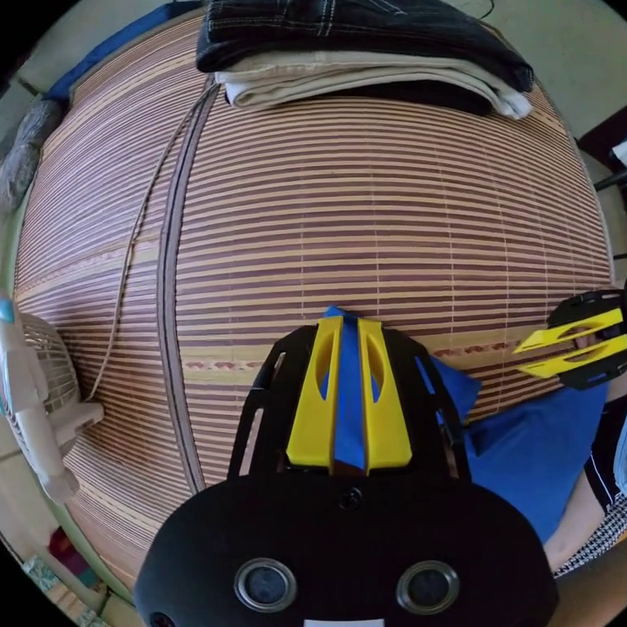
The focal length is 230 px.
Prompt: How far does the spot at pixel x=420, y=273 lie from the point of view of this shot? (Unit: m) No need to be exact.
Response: Roughly 0.28 metres.

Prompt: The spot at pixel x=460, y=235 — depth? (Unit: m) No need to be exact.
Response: Roughly 0.27 metres.

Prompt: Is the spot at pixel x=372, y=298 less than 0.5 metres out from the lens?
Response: Yes.

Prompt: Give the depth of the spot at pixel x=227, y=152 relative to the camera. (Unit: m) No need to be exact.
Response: Roughly 0.30 metres.

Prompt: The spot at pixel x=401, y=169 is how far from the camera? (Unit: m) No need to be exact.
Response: Roughly 0.28 metres.

